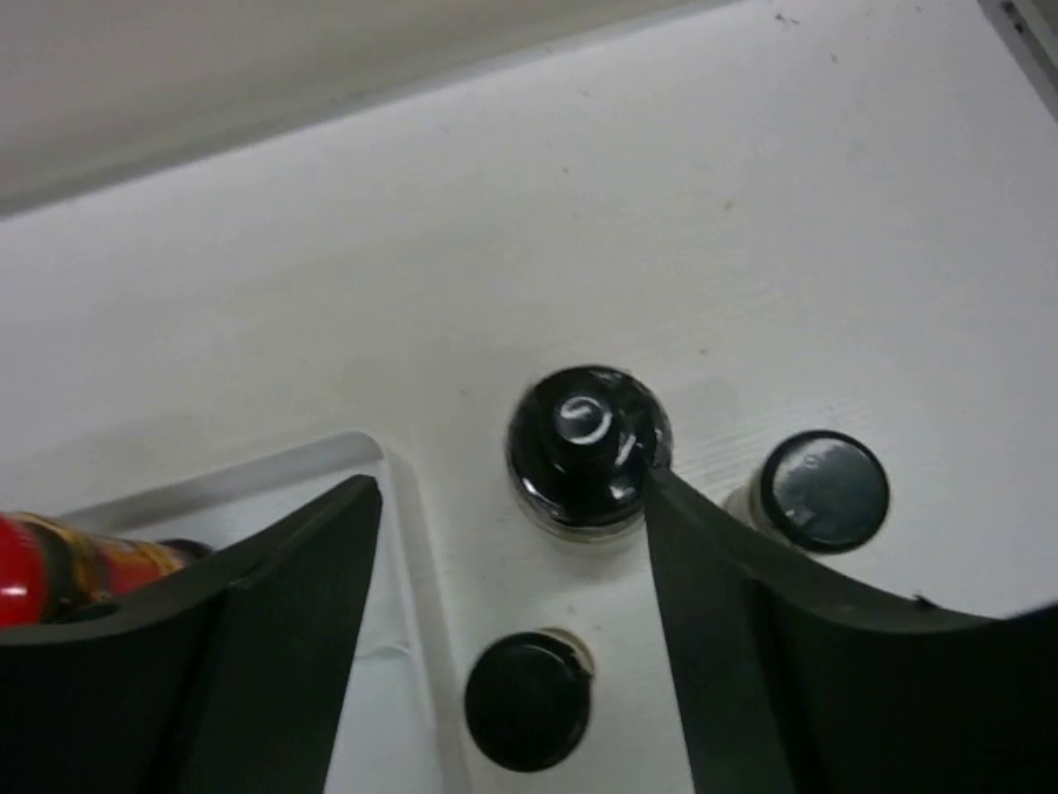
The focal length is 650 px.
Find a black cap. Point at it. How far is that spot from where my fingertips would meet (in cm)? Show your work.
Where the fingertips would meet: at (510, 487), depth ≈ 14.9 cm
Black cap: at (526, 698), depth ≈ 20.2 cm
Ahead = object depth - fingertip depth = 20.2 - 14.9 = 5.3 cm
Right of the fingertips ≈ 0.3 cm
Down from the fingertips ≈ 7.3 cm
Distance = √(ahead² + right² + down²) = √(5.3² + 0.3² + 7.3²) = 9.0 cm
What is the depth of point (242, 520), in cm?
33.7
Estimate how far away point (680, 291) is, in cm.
35.3
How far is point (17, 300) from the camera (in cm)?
40.0
